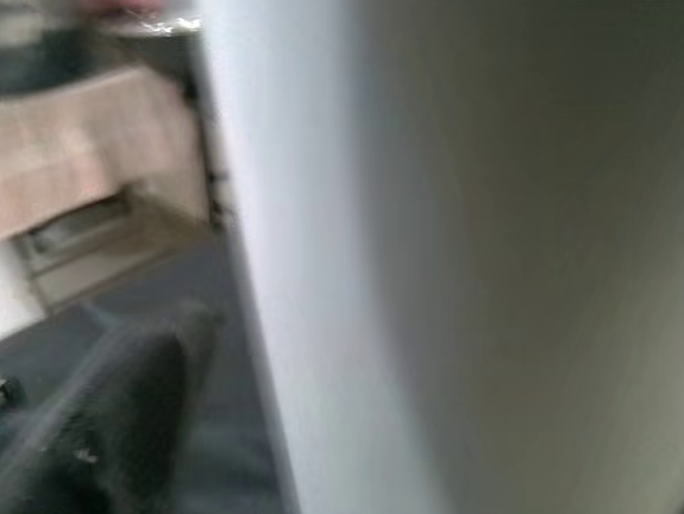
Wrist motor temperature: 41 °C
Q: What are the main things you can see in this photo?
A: A large pale grey surface, a pinkish cloth, a dark blurry object
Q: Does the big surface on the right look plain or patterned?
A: Plain, with soft shading
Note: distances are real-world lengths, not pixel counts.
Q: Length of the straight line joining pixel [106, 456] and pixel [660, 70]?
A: about 73 millimeters
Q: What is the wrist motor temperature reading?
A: 41 °C
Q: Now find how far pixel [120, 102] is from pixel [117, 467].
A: about 1019 millimeters
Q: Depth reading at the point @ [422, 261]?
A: about 40 millimeters
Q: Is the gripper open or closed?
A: Can't tell from this photo
